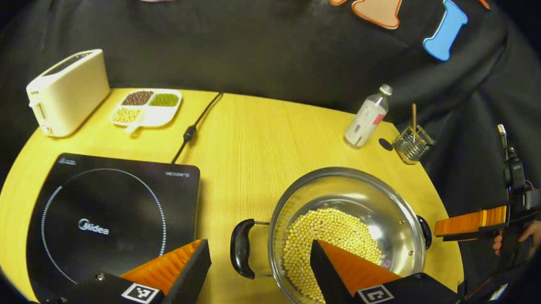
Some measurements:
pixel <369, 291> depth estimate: 64 mm.
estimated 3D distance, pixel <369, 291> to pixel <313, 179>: 199 mm.
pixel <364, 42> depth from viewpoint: 399 mm.
